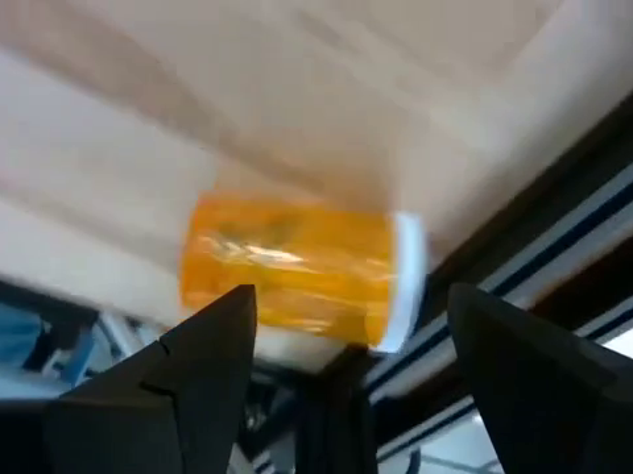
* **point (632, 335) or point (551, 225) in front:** point (551, 225)
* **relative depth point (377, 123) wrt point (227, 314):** 0.040 metres
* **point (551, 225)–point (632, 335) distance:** 0.096 metres
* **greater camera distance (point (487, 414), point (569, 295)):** point (569, 295)
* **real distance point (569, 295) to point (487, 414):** 0.105 metres
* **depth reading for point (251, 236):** 0.138 metres
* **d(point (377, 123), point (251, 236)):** 0.053 metres
